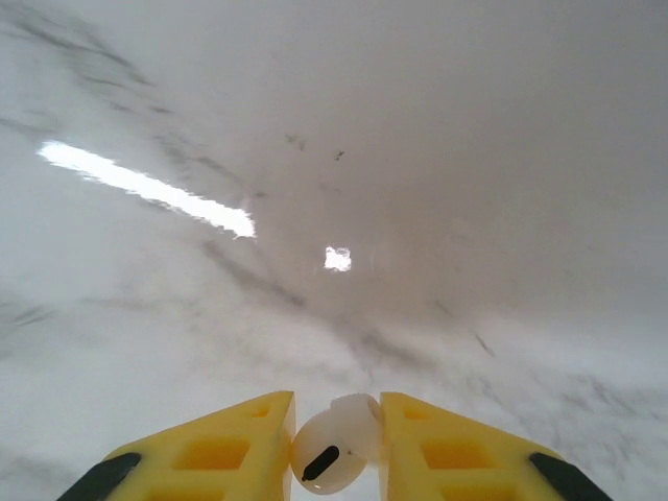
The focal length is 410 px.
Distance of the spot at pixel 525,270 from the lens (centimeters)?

9.8

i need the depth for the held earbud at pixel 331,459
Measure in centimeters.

8.2

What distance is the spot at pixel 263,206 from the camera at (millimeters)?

93

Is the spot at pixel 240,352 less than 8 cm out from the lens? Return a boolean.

false

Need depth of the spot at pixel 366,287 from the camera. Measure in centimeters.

10.3

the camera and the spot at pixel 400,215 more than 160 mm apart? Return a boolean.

false

